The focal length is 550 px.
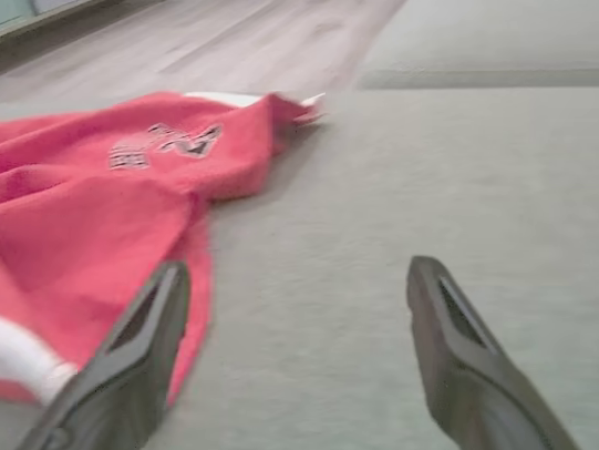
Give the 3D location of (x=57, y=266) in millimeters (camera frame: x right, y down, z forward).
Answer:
(-115, 20, 255)

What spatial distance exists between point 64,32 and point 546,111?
2.920 meters

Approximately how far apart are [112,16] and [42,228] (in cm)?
305.9

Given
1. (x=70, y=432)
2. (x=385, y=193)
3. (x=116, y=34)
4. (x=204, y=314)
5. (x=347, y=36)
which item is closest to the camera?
(x=70, y=432)

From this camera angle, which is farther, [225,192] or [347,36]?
[347,36]

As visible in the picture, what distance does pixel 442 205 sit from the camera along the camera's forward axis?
26.5 cm

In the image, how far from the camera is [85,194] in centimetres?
26.1

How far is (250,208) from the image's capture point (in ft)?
0.949

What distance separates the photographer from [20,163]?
325 mm

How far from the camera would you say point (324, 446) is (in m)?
0.176

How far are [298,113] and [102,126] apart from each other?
12.5cm

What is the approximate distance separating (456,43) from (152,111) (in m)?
0.387

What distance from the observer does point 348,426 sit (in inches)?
7.05

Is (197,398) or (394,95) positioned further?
(394,95)

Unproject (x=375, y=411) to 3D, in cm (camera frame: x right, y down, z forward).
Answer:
(2.5, 6.2, 18.1)

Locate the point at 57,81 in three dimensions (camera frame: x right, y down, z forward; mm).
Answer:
(-906, -536, 2019)

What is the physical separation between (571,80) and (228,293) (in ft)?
1.488

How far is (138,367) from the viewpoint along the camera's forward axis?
8.1cm

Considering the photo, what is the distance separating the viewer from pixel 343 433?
0.582 feet

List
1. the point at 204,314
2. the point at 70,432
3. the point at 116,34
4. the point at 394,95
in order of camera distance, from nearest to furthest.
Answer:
the point at 70,432, the point at 204,314, the point at 394,95, the point at 116,34

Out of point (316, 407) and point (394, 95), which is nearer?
point (316, 407)

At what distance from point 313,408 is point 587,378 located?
0.091m

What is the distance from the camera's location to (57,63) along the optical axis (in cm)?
224.7
